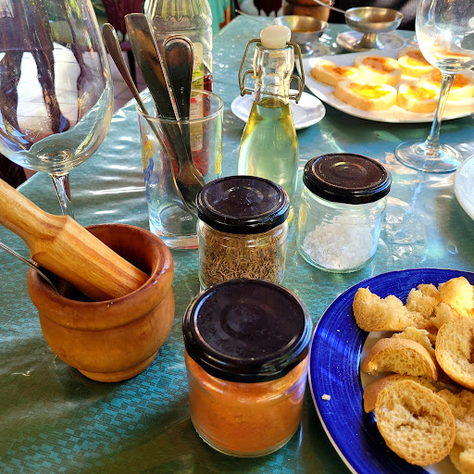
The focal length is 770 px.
Of the glass tumbler and the jar of orange paste at [246, 365], which sits deeper in the scene?
=> The glass tumbler.
Of the black screw lid at [247, 330] and the swing-top glass bottle at [271, 112], which sits deeper in the scene?
=> The swing-top glass bottle.
Of the wooden bowl at [111, 320] and the jar of coarse salt at [342, 211], which sits deeper in the scene?
=> The jar of coarse salt.
Of the point at [59, 79] and the point at [398, 390], which sits deeper in the scene?
=> The point at [59, 79].
Estimate how far the point at [398, 390] lies from the glass tumbler at [170, 168] in the physical scene.
=> 263 mm.
distance from camera to the point at [224, 327]?
=> 445 mm.
depth of the point at [181, 401]
=> 498 mm.
Tell me how far it is between the black screw lid at [247, 330] and the jar of orange paste at [246, 365].
=> 25 mm.
